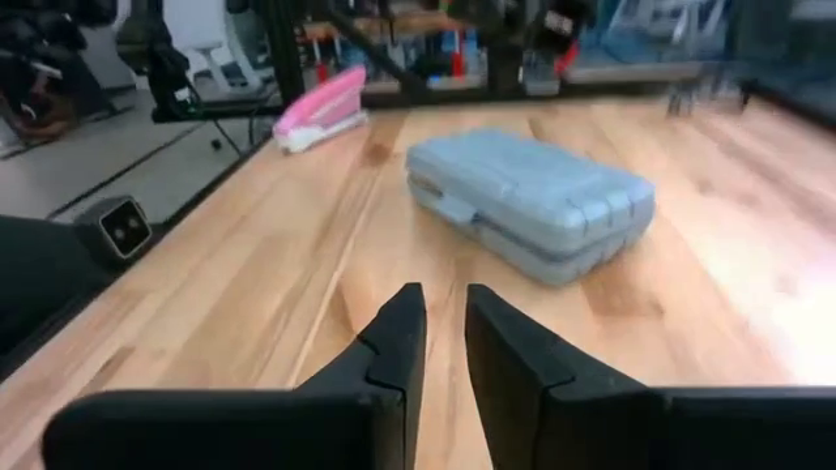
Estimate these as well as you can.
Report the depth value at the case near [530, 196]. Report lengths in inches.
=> around 11.9 in
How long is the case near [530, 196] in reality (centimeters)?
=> around 20.4 cm
